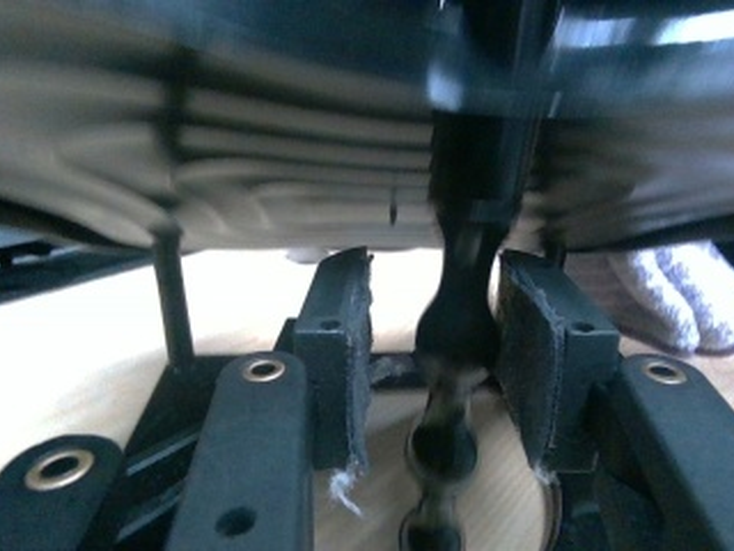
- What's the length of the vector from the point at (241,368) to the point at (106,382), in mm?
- Close to 315 mm.
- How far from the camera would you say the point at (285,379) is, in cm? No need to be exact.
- 7 cm or so.
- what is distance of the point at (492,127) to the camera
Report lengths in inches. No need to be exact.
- Its depth is about 3 in.
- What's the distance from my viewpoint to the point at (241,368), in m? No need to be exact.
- Approximately 0.07 m.
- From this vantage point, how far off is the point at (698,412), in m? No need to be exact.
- Somewhere near 0.06 m.
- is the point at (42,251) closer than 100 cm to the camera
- nope
